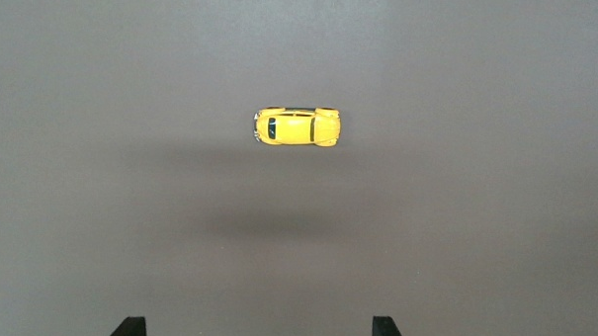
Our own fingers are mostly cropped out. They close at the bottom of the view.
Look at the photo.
What vertical jog, in the gripper's frame, puts the fingertips in line with the yellow beetle car at (278, 125)? I need it in mm. 100 mm up
From the fingertips, how far forward (along the gripper axis) is the yellow beetle car at (278, 125)? I need it in mm. 313 mm
Exercise: find the lateral displacement from the fingertips to the yellow beetle car at (278, 125). I need it in mm. 2 mm to the right
